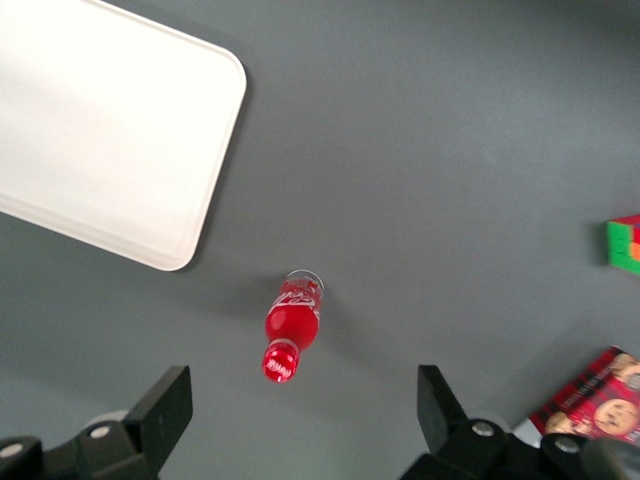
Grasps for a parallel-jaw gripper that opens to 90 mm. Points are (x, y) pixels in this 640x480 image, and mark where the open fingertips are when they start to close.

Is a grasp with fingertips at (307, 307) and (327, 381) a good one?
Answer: No

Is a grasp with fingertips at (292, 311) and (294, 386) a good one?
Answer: Yes

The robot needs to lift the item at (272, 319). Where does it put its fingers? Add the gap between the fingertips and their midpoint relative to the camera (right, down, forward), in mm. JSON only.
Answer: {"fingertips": [[242, 355], [323, 361]], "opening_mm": 71, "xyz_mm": [-36, 104, 338]}

